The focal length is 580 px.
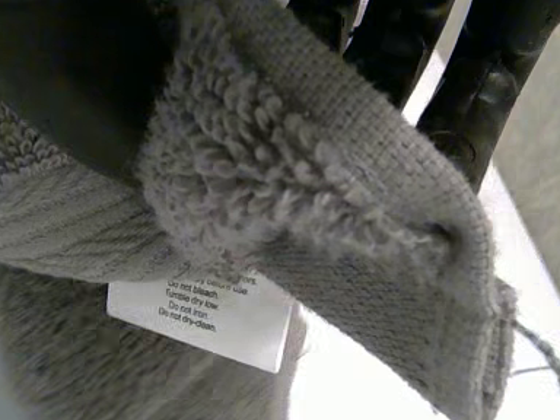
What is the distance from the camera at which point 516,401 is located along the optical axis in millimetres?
446

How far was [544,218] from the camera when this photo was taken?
65.8 cm

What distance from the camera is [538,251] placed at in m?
0.65

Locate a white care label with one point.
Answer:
(209, 308)

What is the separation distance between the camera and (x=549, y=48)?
683 millimetres

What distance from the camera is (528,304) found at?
1.832 feet

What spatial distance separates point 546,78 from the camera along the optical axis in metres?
0.68
